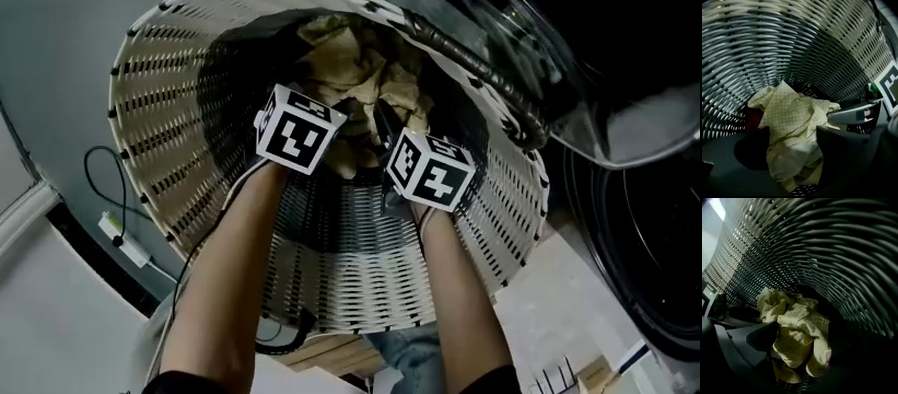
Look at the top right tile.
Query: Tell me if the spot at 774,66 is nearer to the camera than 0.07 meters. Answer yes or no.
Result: No
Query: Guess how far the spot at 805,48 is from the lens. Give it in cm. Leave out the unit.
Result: 9.3
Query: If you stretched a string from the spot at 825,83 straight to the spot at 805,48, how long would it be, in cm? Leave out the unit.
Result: 13.0
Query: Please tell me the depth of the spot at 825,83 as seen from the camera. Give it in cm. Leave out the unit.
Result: 18.9
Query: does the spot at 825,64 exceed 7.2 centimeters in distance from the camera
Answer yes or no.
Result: Yes
